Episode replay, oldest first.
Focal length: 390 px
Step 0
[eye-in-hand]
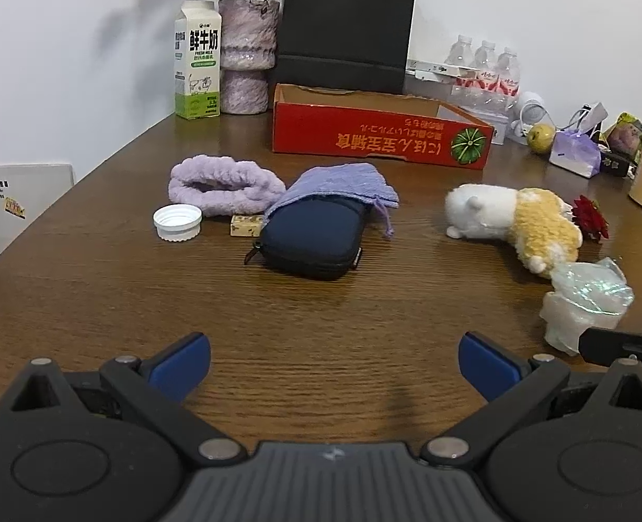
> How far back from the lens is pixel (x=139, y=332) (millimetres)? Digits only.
214
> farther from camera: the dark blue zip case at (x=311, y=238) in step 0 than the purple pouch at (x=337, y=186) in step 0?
No.
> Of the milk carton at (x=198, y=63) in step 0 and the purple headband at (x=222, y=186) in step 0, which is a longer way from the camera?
milk carton
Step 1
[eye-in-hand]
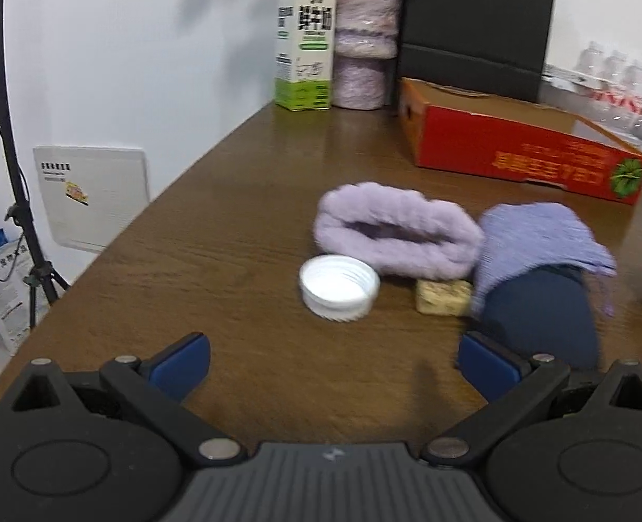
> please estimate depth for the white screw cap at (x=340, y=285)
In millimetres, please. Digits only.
207
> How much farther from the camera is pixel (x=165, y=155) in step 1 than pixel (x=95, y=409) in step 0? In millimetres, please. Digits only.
760
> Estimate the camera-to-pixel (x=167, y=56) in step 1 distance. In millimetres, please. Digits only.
713
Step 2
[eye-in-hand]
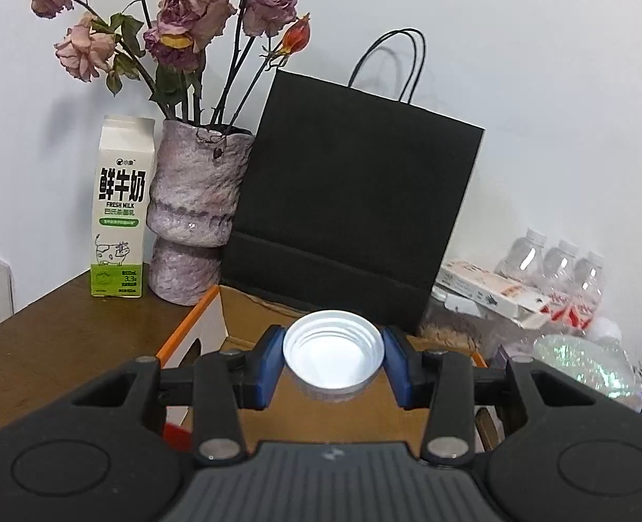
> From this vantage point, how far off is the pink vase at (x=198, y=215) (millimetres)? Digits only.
458
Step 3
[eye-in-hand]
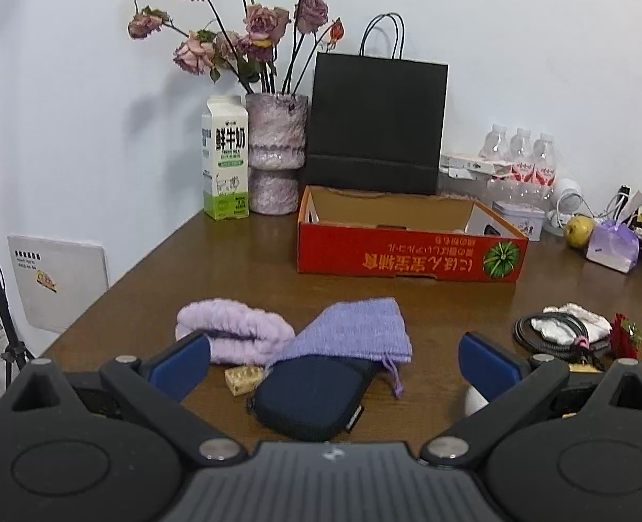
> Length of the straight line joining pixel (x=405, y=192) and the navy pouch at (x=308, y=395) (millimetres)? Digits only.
541
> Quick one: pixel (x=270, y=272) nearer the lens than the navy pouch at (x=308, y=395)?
No.
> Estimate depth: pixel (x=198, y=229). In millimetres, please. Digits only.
666
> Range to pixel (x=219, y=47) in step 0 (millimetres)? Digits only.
641
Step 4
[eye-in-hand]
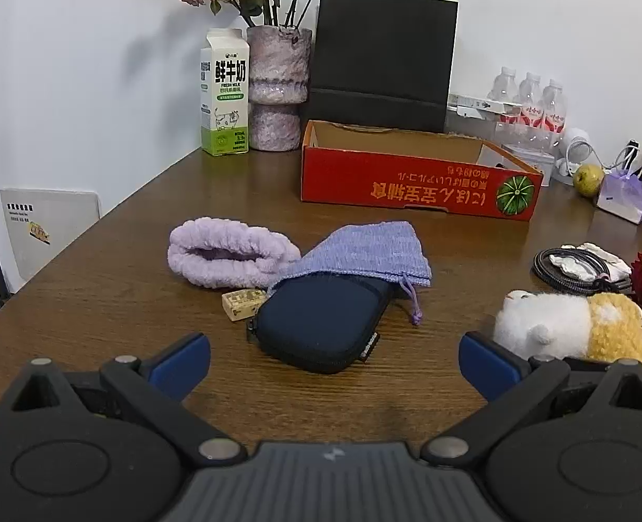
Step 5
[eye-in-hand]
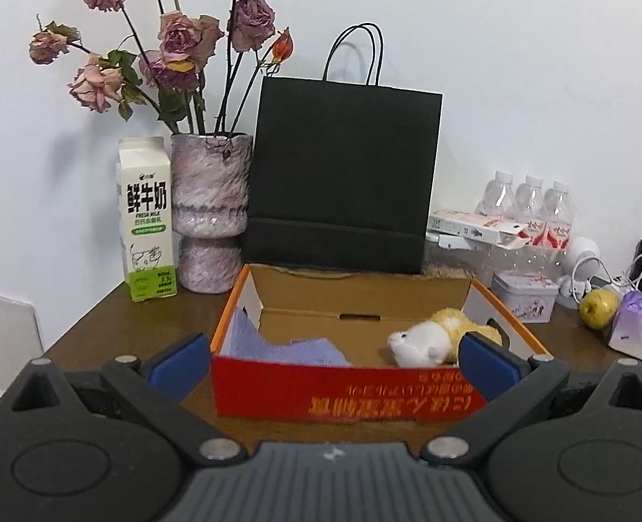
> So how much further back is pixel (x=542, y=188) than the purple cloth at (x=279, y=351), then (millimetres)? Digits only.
185
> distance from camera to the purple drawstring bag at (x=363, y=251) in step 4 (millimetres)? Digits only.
303
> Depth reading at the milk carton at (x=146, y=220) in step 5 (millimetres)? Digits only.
504
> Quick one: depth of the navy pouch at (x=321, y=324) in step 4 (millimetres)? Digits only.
236
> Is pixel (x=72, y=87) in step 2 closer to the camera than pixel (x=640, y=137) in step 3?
Yes.
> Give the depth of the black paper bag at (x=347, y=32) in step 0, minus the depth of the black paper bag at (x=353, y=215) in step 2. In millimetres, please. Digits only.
211
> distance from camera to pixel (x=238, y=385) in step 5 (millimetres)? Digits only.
320
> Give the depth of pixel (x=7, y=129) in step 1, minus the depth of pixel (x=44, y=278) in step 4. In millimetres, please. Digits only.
167
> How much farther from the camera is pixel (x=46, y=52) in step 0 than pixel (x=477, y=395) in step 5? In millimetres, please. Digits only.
365
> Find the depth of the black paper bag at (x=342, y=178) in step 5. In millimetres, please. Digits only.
525
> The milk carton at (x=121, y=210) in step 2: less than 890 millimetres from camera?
Yes.
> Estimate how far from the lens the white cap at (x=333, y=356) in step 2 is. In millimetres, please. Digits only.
139
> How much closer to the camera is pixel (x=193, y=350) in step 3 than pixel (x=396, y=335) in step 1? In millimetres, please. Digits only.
76
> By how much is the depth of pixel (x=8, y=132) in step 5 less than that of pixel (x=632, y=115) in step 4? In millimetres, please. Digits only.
98
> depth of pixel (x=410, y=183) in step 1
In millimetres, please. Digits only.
372
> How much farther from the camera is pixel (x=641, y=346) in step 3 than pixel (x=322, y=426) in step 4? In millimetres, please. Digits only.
159
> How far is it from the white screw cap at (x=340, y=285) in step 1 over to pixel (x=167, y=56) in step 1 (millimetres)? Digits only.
760
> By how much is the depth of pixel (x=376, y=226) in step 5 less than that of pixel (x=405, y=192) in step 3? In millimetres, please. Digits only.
187
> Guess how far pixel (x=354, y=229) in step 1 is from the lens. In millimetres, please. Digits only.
232
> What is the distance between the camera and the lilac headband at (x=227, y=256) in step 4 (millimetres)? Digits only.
297
